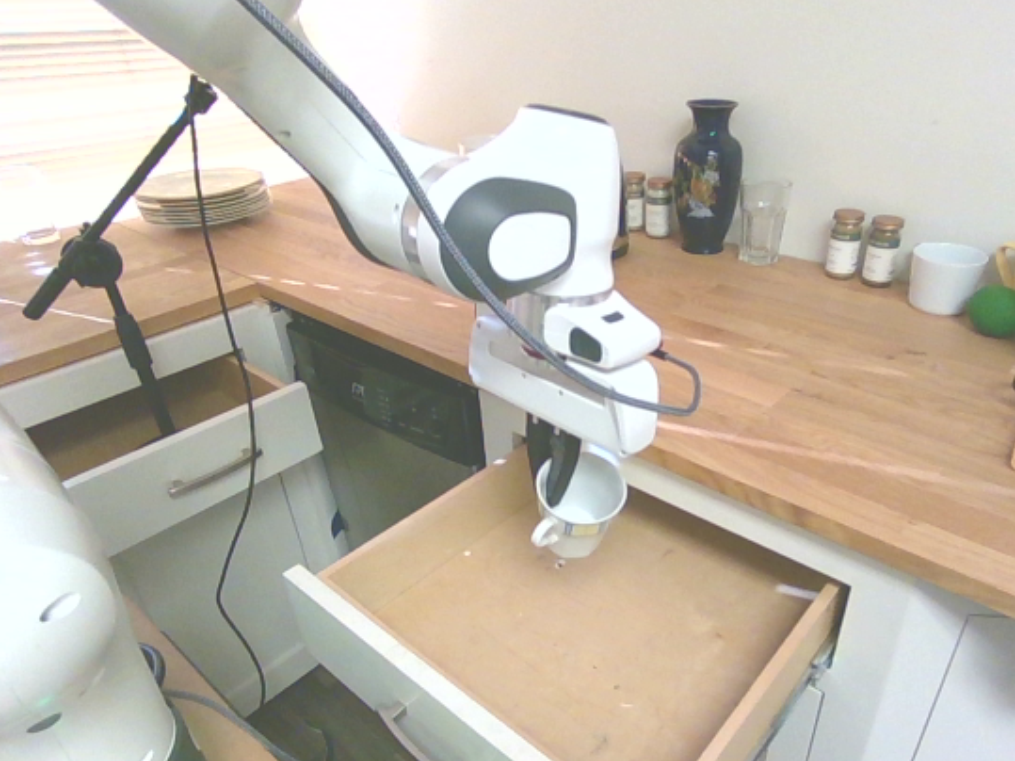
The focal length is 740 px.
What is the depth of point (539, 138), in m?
0.51
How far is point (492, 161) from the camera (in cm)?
49.2
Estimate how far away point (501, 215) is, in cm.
47.5
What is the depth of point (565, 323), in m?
0.57
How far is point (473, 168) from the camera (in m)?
0.48
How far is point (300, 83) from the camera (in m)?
0.47
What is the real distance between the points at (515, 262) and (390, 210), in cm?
9.9
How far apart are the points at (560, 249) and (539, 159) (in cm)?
6.2
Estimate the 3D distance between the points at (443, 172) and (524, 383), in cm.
21.3
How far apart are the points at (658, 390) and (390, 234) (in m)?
0.24
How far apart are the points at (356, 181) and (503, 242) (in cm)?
13.3
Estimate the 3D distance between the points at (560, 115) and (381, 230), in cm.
15.0
